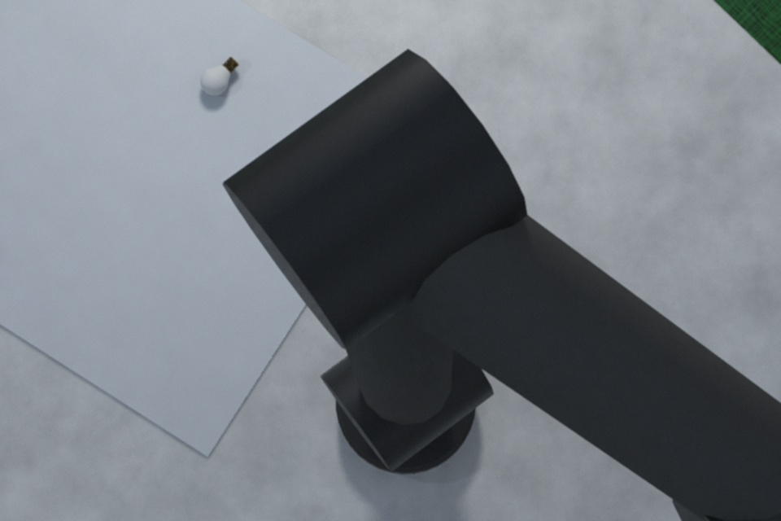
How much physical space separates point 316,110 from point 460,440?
0.329m

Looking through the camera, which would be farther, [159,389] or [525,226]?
[159,389]

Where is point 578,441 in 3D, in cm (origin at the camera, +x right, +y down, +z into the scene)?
(16.5, 15.9, 141.2)

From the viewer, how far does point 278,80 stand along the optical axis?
4.824 feet

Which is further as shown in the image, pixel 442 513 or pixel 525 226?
pixel 442 513

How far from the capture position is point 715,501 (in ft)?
2.548

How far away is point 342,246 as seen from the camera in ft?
2.193

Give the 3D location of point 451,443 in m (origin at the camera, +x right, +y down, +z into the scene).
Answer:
(0.053, 0.157, 1.378)

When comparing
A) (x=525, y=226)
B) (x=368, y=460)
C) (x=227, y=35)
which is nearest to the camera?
(x=525, y=226)

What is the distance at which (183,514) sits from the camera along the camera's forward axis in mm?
1402

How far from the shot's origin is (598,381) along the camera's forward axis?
733 millimetres

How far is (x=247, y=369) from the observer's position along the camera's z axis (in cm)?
142.2

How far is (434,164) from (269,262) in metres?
0.779

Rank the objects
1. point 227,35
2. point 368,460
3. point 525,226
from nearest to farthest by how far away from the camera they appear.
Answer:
point 525,226 → point 368,460 → point 227,35

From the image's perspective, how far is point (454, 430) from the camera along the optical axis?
4.526ft

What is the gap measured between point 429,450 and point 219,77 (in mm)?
384

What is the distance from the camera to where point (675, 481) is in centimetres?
77.0

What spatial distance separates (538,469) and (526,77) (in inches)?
14.02

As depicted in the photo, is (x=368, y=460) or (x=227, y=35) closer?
(x=368, y=460)

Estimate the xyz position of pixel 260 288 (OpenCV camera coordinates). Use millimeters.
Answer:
(-116, 25, 1435)

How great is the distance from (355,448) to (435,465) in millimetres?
70

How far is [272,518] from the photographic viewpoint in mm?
1401

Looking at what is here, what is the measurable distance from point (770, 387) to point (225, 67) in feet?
1.853
